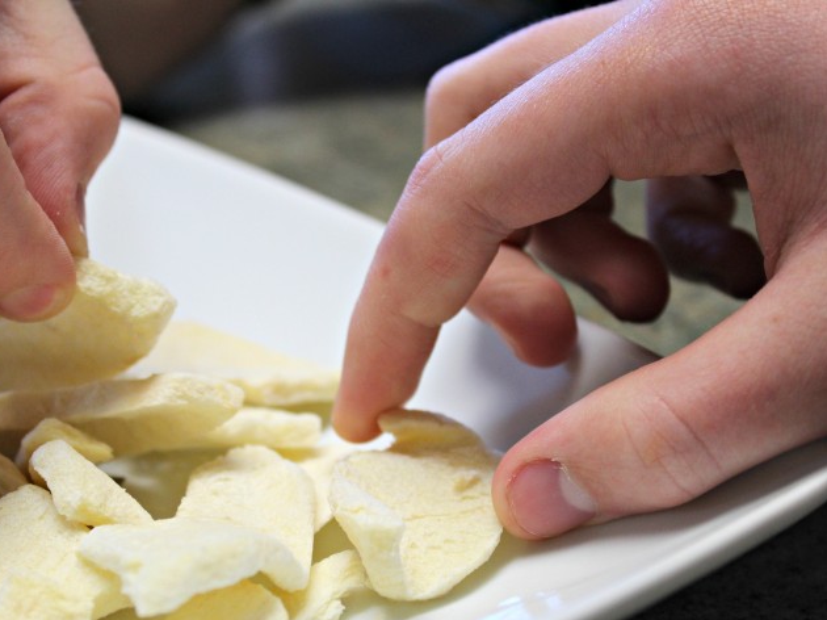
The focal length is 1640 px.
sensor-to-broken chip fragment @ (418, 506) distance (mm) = 249
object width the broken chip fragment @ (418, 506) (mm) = 28
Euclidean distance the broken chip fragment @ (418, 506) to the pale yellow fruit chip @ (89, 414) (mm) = 55
